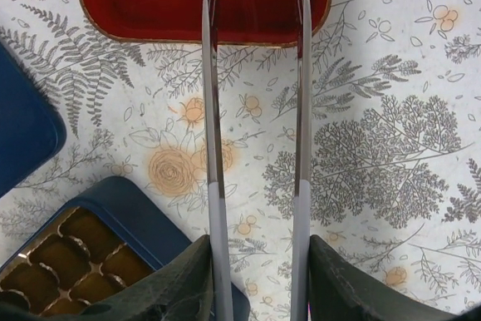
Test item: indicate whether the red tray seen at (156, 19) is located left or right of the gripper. left
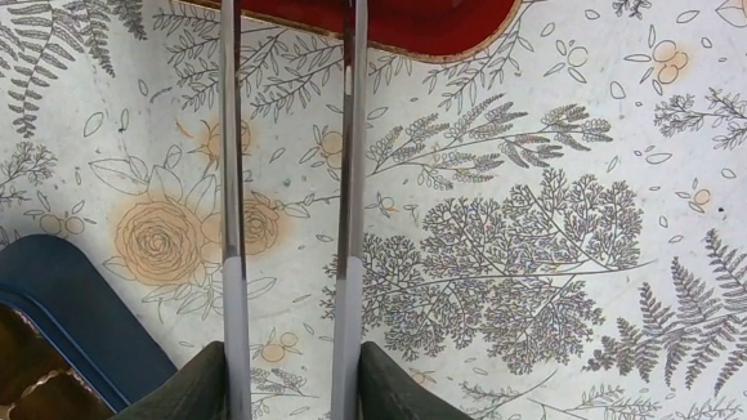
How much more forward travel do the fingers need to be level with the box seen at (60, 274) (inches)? 2.7
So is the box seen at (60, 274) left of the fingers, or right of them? left
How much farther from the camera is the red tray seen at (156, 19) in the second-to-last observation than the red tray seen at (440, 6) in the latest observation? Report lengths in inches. 1.6
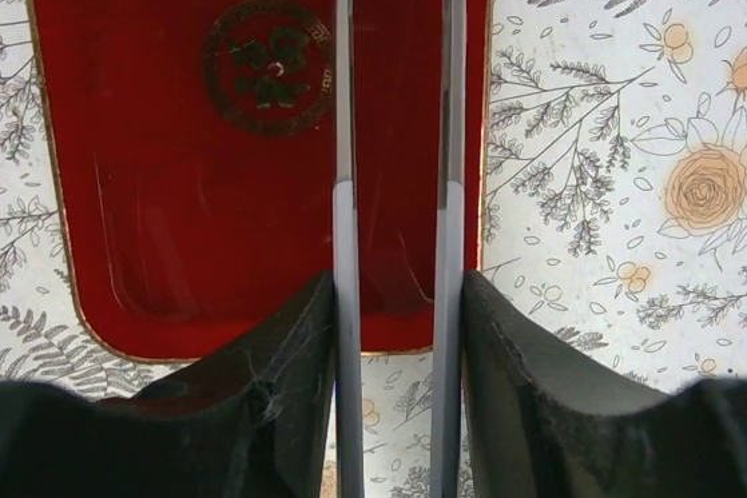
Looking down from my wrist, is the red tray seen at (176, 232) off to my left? yes
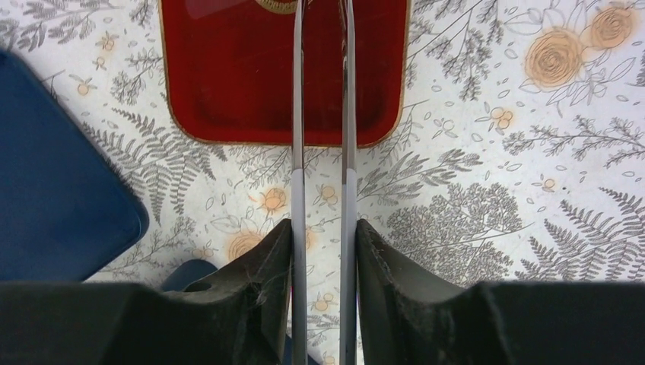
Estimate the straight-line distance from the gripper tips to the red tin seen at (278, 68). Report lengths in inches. 5.8
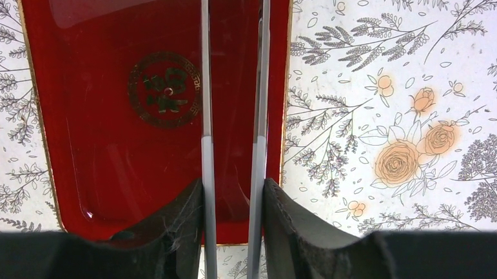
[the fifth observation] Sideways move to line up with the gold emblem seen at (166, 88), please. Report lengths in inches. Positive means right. -1.9
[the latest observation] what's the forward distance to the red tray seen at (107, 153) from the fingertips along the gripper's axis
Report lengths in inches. 2.1
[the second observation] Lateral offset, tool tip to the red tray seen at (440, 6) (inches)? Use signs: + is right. +2.3
